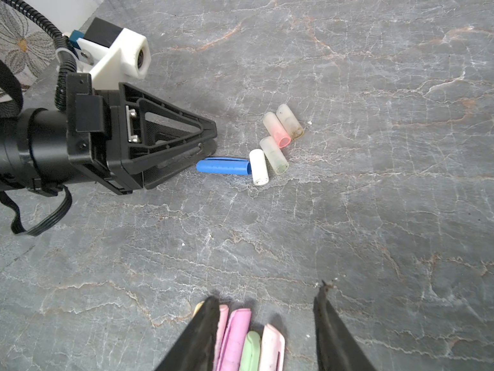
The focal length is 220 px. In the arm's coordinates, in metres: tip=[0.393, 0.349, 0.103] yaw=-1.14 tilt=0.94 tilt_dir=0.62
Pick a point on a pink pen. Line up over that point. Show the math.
Pink pen: at (230, 352)
Where the gripper would land: (290, 307)
Offset right in the picture ≈ -0.044 m
Offset up in the picture ≈ -0.028 m
Picture right, in the arm's axes = (cos(yaw), sin(yaw)) = (cos(-1.14), sin(-1.14)) = (0.418, -0.909)
Picture up, in the arm's axes = (-sin(yaw), cos(yaw)) = (0.909, 0.418)
Move = offset right × picture right + offset up × picture up = -0.044 × (0.418, -0.909) + (-0.028) × (0.909, 0.418) = (-0.044, 0.028) m
Target = tip + move = (0.393, 0.349) + (-0.044, 0.028) = (0.349, 0.377) m
Distance to move = √((-0.044)² + 0.028²) = 0.052 m
Lined up before moving (within 0.02 m)? 0.052 ≥ 0.02, so no
